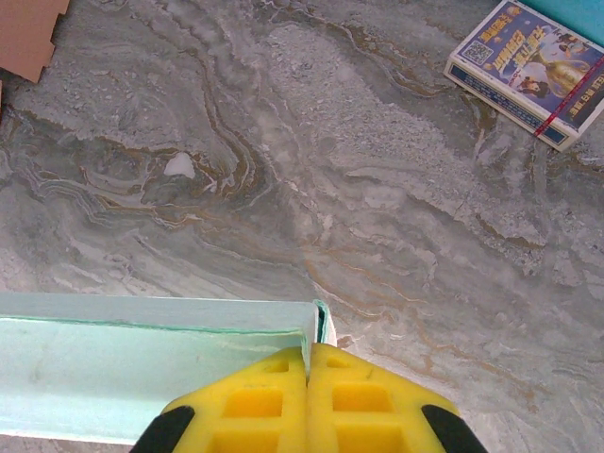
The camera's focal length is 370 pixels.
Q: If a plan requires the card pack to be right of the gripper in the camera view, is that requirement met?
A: Yes.
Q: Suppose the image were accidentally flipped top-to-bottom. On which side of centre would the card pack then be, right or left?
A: Right.
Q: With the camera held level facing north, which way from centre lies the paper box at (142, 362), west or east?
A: West.
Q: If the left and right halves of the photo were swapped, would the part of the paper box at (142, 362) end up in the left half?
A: No.
